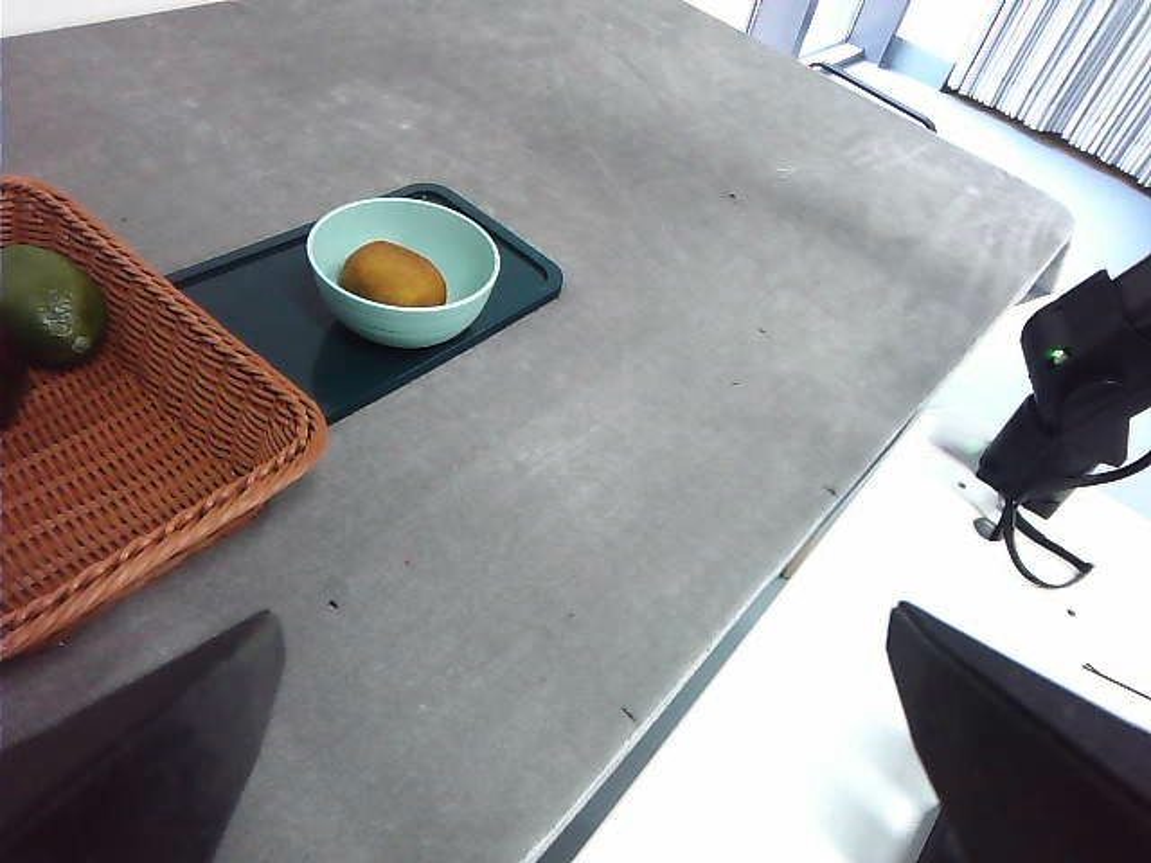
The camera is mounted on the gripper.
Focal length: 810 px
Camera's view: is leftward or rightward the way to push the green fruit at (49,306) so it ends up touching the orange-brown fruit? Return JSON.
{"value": "rightward"}
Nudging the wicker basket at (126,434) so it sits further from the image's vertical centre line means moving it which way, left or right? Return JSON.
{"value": "left"}
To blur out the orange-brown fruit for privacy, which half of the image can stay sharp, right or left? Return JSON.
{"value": "right"}
